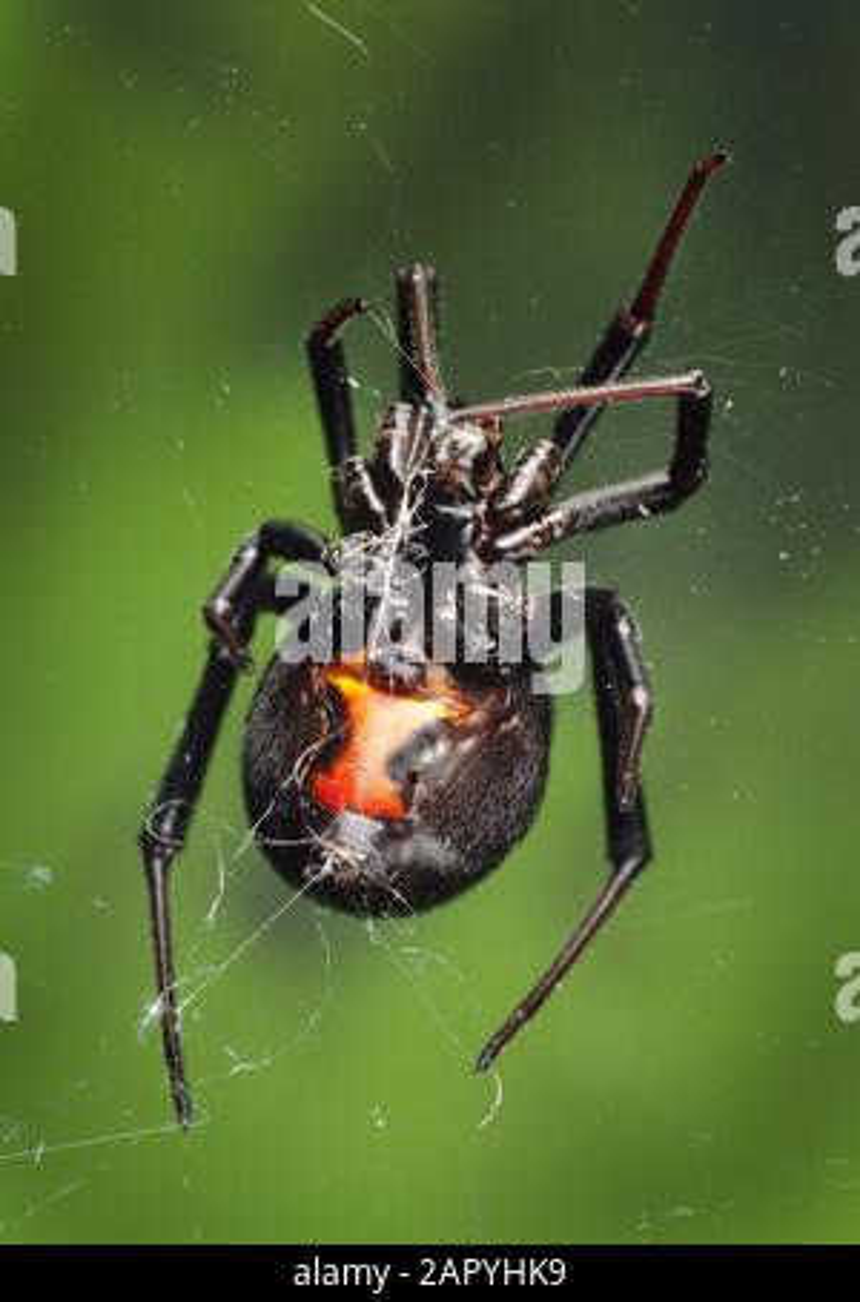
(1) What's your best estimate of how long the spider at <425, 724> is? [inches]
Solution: The overall length of the spider at <425, 724> works out to 1.3 in.
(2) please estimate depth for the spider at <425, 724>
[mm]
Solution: Relative to the camera, the spider at <425, 724> sits at a depth of 91 mm.
